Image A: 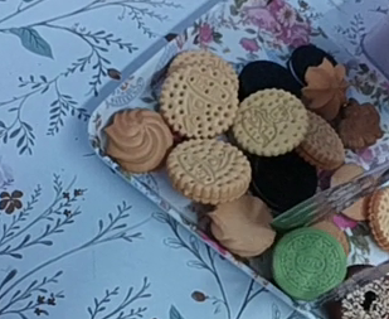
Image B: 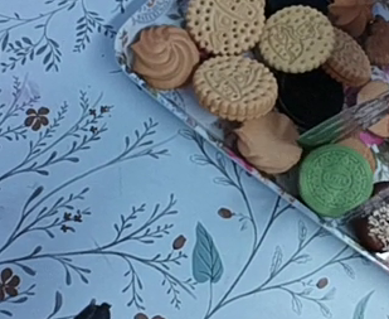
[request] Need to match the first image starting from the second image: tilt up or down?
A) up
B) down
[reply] A
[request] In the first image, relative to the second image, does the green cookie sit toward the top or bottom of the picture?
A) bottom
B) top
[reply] A
